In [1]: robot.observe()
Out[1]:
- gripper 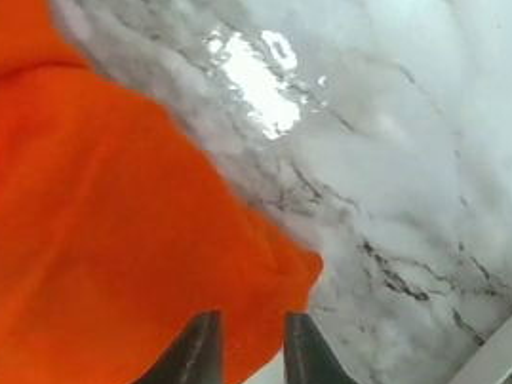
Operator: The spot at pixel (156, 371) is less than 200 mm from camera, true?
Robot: Yes
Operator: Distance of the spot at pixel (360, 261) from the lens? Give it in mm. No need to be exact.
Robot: 214 mm
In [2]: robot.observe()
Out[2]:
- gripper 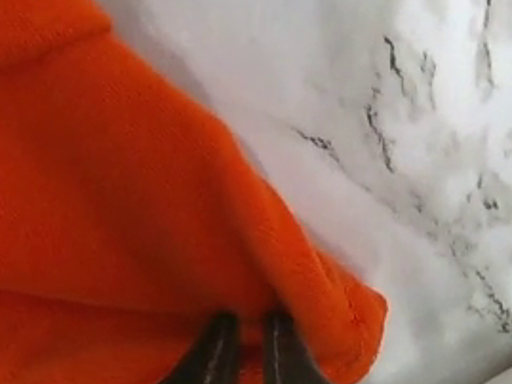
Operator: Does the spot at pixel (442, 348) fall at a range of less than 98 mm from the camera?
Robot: No
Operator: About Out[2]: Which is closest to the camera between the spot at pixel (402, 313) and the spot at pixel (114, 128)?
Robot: The spot at pixel (114, 128)
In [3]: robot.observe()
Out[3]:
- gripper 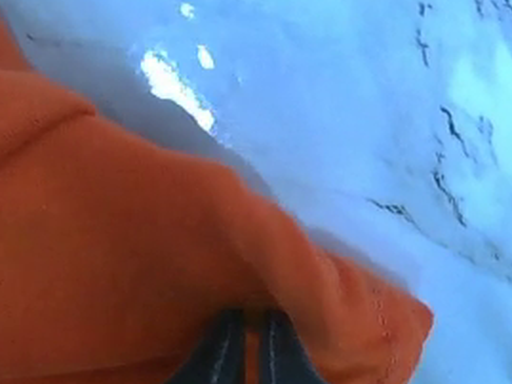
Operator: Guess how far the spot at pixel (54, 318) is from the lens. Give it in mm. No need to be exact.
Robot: 133 mm
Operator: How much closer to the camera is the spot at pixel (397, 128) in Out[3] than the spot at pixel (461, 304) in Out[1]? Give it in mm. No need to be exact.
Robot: 79 mm
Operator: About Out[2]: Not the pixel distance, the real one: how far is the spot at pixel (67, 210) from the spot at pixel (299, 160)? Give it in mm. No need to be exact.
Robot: 45 mm
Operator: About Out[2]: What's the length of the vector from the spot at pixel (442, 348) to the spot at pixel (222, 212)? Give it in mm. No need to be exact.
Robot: 90 mm
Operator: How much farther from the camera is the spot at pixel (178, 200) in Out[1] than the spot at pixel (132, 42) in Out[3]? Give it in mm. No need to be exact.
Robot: 50 mm
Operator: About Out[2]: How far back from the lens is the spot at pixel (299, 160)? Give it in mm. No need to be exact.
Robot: 143 mm
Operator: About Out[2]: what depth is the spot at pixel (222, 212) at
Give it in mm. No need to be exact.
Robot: 130 mm
